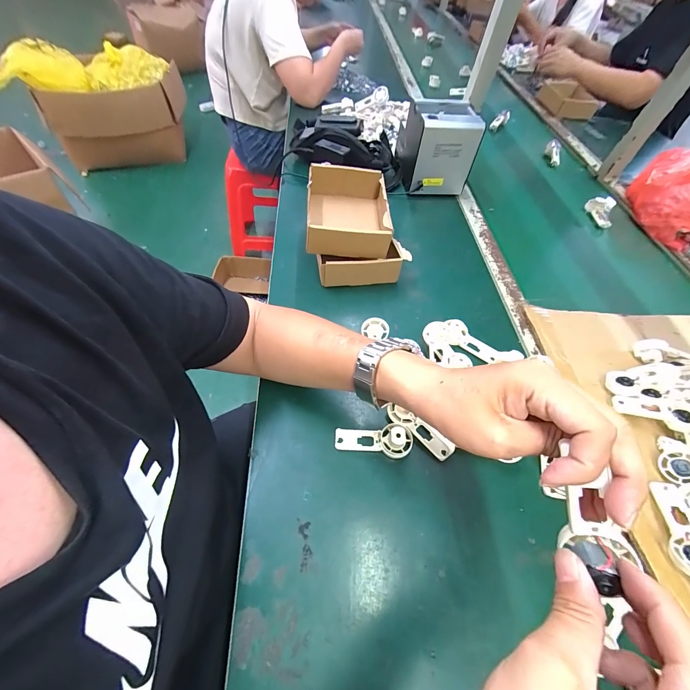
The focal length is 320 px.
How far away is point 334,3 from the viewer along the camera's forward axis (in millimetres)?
1650

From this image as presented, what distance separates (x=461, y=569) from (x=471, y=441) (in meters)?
0.209

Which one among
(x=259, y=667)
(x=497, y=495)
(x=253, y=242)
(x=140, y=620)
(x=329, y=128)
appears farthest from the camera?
(x=253, y=242)

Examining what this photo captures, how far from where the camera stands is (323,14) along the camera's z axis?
150.6cm

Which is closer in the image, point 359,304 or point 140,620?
point 140,620

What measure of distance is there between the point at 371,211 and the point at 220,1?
2.724 feet

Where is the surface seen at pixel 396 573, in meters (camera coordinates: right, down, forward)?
(0.053, 0.233, 0.325)

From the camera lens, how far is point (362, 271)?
51.9 centimetres

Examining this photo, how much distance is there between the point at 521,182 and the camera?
872 millimetres

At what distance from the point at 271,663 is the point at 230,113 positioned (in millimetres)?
1308

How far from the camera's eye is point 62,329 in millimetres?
205

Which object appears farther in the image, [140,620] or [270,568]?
[270,568]

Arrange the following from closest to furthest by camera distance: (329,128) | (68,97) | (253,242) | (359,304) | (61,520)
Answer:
(61,520) < (359,304) < (329,128) < (253,242) < (68,97)

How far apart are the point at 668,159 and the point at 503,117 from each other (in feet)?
1.531

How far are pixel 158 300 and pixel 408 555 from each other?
0.349 m

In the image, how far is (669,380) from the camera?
440mm

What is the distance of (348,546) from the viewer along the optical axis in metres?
0.334

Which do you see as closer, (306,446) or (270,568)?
(270,568)

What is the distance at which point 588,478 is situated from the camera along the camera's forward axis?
0.174 metres

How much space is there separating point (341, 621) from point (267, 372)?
10.10 inches

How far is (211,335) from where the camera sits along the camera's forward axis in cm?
32.1

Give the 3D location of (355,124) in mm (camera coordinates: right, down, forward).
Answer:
(24, -476, 690)

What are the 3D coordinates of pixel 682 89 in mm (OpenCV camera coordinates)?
(764, -579, 722)
